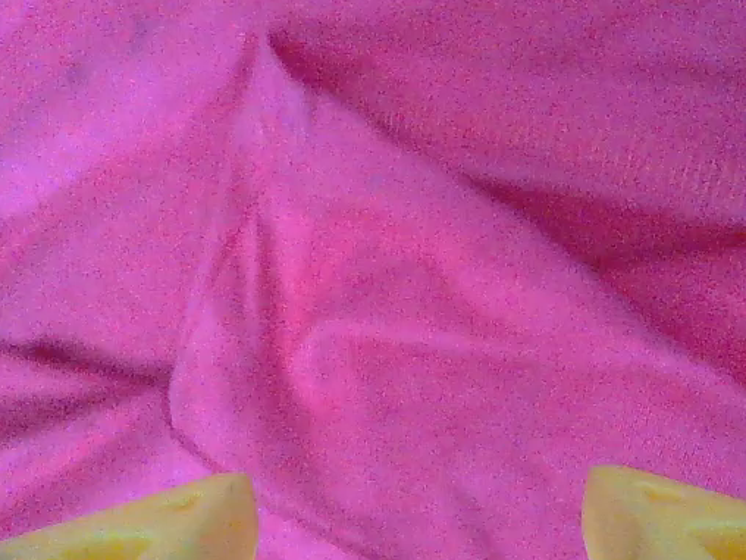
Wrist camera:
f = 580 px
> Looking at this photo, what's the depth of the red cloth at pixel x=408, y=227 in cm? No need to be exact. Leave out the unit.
15
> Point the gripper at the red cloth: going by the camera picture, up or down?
up
